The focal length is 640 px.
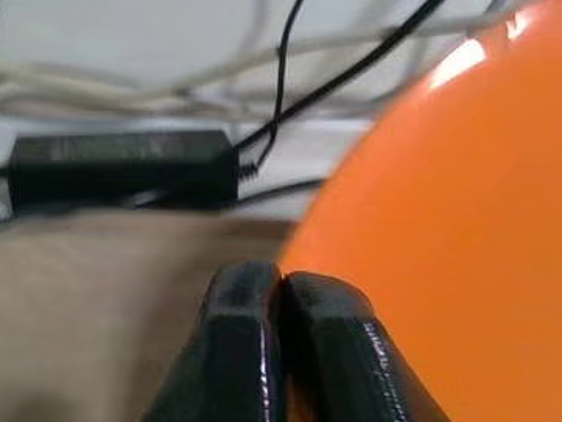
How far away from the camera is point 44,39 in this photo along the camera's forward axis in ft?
1.287

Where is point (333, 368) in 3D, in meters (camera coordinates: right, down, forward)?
(0.006, 0.018, 0.070)

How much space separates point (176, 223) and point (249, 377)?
0.289 metres

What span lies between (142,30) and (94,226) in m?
0.140

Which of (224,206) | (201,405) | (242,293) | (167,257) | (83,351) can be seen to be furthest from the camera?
(224,206)

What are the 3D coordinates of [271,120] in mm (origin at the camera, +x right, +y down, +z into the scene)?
(-6, -53, 375)

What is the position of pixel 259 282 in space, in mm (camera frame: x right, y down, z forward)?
(-3, 10, 90)

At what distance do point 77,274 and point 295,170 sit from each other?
0.180 m

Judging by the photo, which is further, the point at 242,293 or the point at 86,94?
the point at 86,94

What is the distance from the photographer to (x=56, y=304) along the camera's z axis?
27.2cm

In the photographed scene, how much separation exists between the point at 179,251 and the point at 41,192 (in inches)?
3.84

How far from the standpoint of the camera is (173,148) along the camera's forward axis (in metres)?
0.381

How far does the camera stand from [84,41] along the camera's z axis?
396 millimetres

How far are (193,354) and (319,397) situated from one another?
15 millimetres

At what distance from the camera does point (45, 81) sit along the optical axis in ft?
1.290

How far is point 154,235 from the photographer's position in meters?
0.336

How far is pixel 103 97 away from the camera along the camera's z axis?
0.397 meters

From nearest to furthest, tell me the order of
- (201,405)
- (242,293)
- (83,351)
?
(201,405) → (242,293) → (83,351)

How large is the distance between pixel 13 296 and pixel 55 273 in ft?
0.081

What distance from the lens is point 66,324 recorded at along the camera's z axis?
261mm

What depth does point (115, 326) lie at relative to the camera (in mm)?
265

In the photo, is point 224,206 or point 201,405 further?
point 224,206

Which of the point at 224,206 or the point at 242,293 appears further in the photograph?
the point at 224,206
